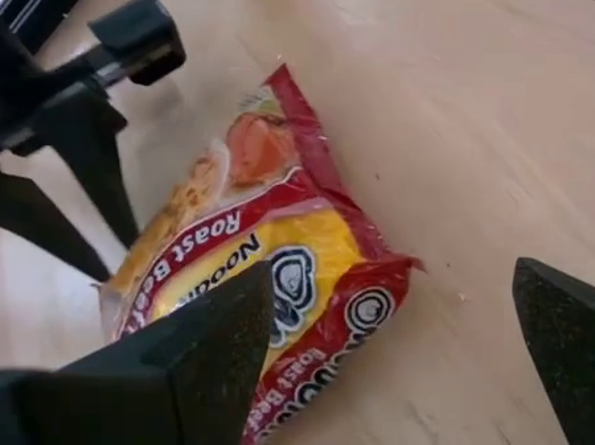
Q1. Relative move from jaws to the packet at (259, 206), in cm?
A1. 4.6 cm left, 0.1 cm up, 5.1 cm forward.

